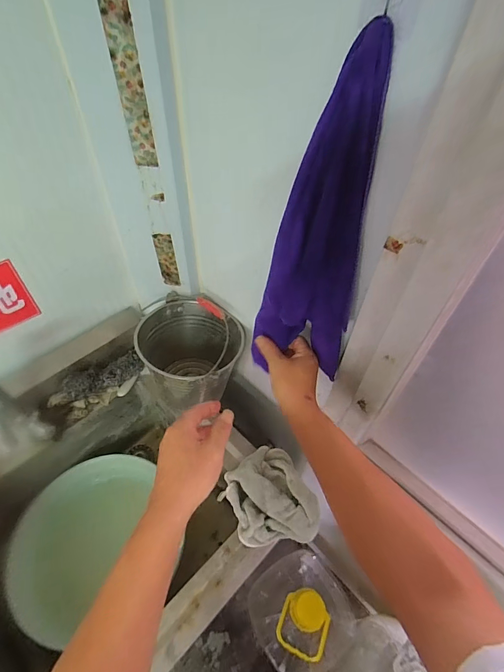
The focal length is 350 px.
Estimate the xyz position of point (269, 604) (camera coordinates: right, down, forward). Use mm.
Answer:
(54, 806, 1066)

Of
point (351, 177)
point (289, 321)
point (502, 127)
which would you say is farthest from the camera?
point (289, 321)

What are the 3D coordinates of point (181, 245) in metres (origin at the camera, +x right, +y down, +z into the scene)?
(-0.146, -0.187, 0.738)

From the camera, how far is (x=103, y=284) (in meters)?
0.822

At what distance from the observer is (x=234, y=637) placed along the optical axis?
125.0cm

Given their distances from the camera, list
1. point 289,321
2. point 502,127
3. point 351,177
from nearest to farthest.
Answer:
point 502,127
point 351,177
point 289,321

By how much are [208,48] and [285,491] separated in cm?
76.4

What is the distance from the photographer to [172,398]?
79.3cm

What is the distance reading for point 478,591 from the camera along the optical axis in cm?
32.9

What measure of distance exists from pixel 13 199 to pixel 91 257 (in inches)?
7.14

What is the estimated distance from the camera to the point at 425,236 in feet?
1.147

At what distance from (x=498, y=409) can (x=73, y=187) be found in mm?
842

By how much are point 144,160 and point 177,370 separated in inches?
19.09

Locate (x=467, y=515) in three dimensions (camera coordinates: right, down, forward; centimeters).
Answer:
(38.6, 32.2, 63.8)

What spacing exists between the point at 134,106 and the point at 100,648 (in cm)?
66.6

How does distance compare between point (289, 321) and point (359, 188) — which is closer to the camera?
point (359, 188)

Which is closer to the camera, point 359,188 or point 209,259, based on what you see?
point 359,188

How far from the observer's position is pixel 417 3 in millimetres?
290

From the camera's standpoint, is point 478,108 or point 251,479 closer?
point 478,108

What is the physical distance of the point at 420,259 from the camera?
36.5 cm

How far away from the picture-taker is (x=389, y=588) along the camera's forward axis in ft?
1.171

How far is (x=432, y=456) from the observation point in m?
0.686

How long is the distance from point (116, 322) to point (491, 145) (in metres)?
0.824
